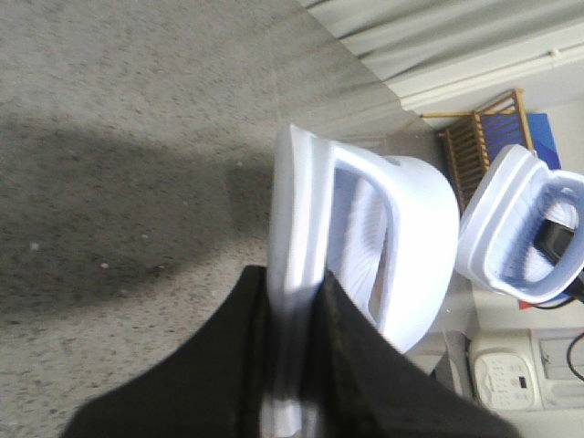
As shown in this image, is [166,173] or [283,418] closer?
[283,418]

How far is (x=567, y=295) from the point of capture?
0.464 meters

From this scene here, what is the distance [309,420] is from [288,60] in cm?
54.8

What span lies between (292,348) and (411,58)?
0.918 metres

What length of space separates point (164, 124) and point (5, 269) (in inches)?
6.44

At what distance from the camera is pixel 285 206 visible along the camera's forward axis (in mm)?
113

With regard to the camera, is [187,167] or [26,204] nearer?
[26,204]

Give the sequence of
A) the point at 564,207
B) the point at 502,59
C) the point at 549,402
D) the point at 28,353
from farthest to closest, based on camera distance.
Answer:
the point at 549,402 > the point at 502,59 > the point at 564,207 > the point at 28,353

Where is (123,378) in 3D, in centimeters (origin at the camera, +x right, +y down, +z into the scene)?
(-10.4, 11.0, 27.7)

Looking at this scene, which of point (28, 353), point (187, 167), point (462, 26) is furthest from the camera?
point (462, 26)

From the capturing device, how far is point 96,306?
27.0 centimetres

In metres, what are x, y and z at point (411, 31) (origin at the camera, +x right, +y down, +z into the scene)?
(0.213, -0.299, 0.805)

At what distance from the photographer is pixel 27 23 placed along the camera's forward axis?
0.268 meters

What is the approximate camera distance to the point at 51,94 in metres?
0.272

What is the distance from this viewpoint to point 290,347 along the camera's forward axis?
0.109 metres

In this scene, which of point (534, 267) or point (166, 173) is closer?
point (166, 173)

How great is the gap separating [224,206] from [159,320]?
0.124 meters

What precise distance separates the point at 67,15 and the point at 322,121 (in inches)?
16.14

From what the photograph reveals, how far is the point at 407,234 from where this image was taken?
16.7cm

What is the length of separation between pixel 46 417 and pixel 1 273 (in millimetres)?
78

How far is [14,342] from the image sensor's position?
0.741ft

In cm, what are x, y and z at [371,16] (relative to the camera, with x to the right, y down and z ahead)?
(12.9, -29.8, 73.7)

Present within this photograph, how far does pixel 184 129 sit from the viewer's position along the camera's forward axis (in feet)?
1.233
